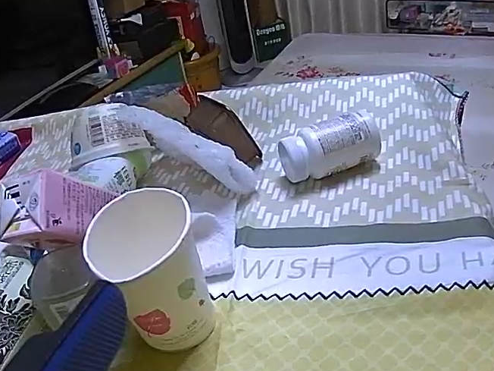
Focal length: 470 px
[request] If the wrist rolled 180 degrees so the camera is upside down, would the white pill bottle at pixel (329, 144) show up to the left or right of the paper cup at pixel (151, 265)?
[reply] left
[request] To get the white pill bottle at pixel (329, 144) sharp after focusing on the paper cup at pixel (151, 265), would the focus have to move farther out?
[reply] yes
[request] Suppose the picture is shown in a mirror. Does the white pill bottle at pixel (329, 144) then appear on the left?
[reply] yes
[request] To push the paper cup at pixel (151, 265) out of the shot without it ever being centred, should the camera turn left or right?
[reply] right
